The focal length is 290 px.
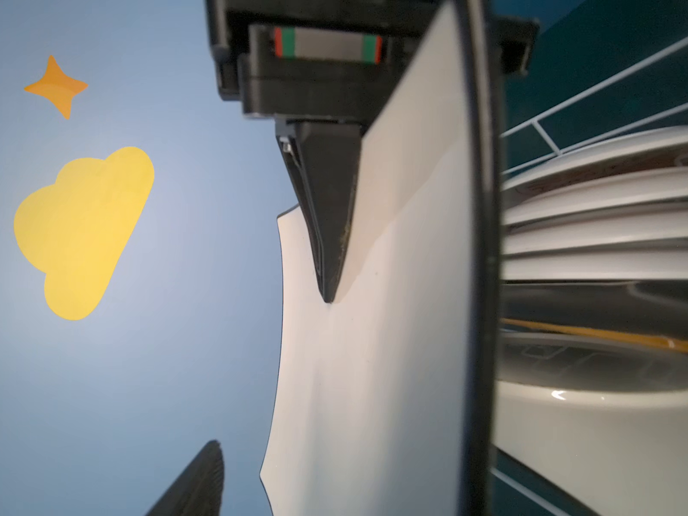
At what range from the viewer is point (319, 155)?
93mm

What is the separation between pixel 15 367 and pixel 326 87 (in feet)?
1.693

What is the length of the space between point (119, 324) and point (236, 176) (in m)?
0.278

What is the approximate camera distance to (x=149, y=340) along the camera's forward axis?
1.297ft

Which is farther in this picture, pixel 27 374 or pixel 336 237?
pixel 27 374

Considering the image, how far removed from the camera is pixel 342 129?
0.298ft

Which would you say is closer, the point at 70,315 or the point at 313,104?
the point at 313,104

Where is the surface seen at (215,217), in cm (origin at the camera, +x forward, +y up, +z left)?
(45.8, 6.0, 21.3)

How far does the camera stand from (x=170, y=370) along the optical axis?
40.4 cm

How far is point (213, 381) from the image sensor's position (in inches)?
17.01

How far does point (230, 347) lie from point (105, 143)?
336mm

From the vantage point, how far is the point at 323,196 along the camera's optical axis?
0.100 meters

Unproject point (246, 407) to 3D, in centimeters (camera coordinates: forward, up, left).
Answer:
(45.2, -23.6, 16.6)

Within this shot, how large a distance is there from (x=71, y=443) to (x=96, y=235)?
27.2 cm

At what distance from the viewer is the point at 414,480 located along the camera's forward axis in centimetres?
6.4

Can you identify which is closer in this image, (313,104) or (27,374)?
(313,104)

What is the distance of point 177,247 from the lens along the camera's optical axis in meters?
0.426

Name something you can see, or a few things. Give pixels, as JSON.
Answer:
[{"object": "plate", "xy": [375, 358]}]
